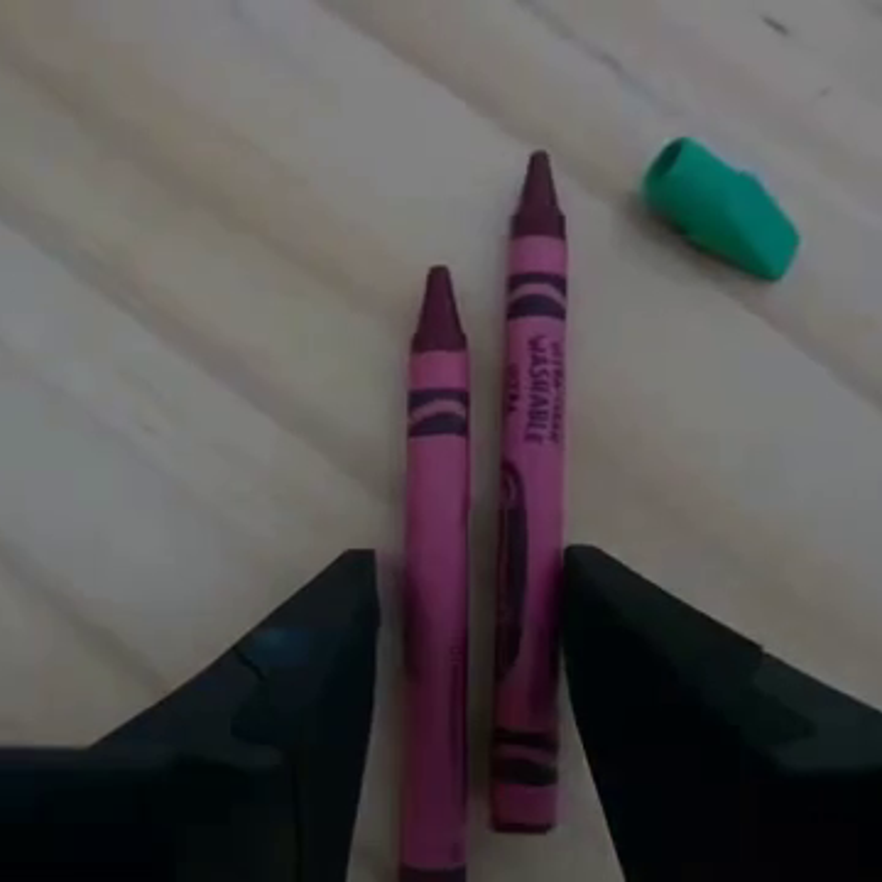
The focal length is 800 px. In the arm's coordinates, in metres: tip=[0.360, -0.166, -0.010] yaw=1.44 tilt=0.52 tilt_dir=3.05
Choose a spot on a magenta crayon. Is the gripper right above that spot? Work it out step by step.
Magenta crayon: at (439, 354)
Spot straight below the gripper: (473, 579)
Error right in the picture ≈ -0.005 m
Error up in the picture ≈ 0.029 m
Picture right, in the arm's axes = (cos(yaw), sin(yaw)) = (cos(1.44), sin(1.44)) = (0.130, 0.991)
Picture up, in the arm's axes = (-sin(yaw), cos(yaw)) = (-0.991, 0.130)
Move = error right × picture right + error up × picture up = -0.005 × (0.130, 0.991) + 0.029 × (-0.991, 0.130) = (-0.029, -0.001) m
New position = tip + move = (0.360, -0.166) + (-0.029, -0.001) = (0.331, -0.167) m
Length of the move = √((-0.029)² + (-0.001)²) = 0.029 m
Lined up (within 0.02 m)? 0.029 ≥ 0.02, so no
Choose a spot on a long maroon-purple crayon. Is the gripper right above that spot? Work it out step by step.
Long maroon-purple crayon: at (537, 258)
Spot straight below the gripper: (473, 579)
Error right in the picture ≈ 0.009 m
Error up in the picture ≈ 0.041 m
Picture right, in the arm's axes = (cos(yaw), sin(yaw)) = (cos(1.44), sin(1.44)) = (0.130, 0.991)
Picture up, in the arm's axes = (-sin(yaw), cos(yaw)) = (-0.991, 0.130)
Move = error right × picture right + error up × picture up = 0.009 × (0.130, 0.991) + 0.041 × (-0.991, 0.130) = (-0.039, 0.014) m
New position = tip + move = (0.360, -0.166) + (-0.039, 0.014) = (0.321, -0.152) m
Length of the move = √((-0.039)² + 0.014²) = 0.041 m
Lined up (within 0.02 m)? 0.041 ≥ 0.02, so no
